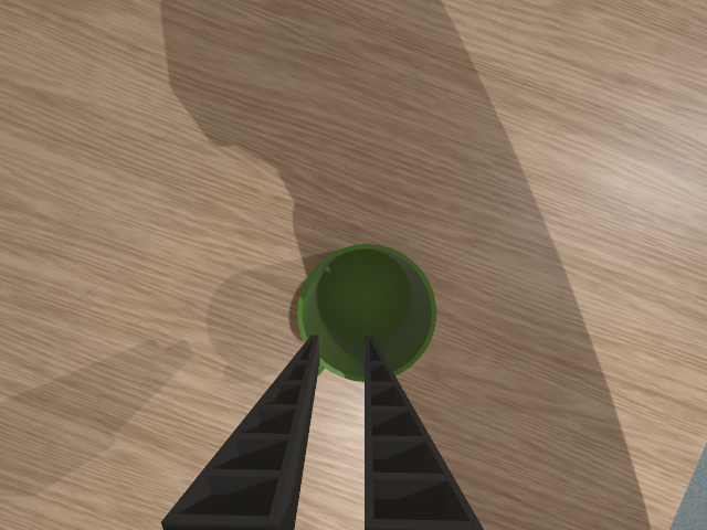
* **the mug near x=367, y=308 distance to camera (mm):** 312
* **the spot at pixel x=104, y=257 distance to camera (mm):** 316
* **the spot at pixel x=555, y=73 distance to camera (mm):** 306
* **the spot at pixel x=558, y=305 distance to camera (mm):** 315
